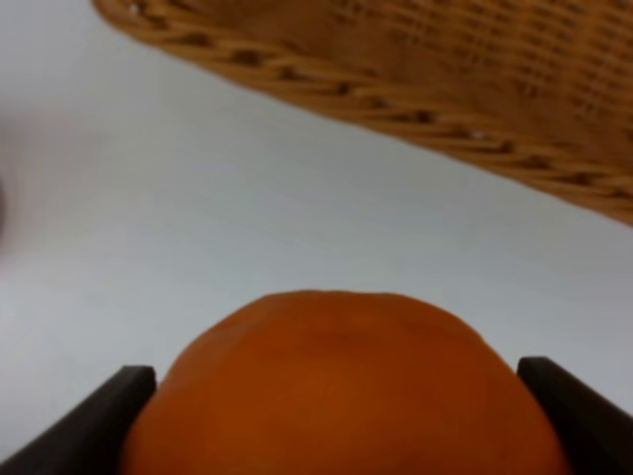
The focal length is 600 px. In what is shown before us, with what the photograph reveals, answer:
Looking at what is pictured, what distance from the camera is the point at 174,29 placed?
16.8cm

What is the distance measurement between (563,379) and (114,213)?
0.19m

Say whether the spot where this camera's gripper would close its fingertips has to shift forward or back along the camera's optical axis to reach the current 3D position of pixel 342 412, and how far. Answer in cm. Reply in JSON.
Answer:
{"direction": "back", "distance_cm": 4.1}

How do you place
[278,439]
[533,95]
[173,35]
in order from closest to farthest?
[278,439] → [173,35] → [533,95]

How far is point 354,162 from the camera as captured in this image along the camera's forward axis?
24.6 centimetres

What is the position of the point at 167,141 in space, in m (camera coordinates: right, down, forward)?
(-0.060, -0.039, 0.240)

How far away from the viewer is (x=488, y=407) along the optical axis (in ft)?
0.28

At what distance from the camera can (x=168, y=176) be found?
24.2 cm

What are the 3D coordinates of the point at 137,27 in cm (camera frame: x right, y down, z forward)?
(-5.0, -5.9, 16.9)

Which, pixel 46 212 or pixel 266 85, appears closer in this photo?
pixel 266 85

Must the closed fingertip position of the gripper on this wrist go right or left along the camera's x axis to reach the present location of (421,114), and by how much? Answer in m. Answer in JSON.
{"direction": "right", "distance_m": 0.028}

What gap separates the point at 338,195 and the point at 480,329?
85 mm

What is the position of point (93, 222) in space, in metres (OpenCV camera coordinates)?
(-0.091, -0.007, 0.243)

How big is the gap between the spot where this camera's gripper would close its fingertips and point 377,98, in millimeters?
93

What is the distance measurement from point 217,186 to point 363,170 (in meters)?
0.06

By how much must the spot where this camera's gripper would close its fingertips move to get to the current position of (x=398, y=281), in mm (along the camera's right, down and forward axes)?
(31, -12, 135)

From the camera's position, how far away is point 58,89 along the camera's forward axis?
9.24 inches

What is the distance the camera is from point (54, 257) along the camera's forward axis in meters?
0.24

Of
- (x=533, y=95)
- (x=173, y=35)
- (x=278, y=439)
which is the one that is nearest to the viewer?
(x=278, y=439)

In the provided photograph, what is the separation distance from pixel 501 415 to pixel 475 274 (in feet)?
0.58

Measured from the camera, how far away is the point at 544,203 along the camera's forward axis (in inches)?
9.97

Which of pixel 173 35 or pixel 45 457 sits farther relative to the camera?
pixel 173 35

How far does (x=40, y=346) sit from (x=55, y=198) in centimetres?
6.2

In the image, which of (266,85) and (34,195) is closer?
(266,85)

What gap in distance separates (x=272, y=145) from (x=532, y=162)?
0.340 feet

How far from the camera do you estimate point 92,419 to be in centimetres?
9.7

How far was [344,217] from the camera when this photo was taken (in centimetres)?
24.9
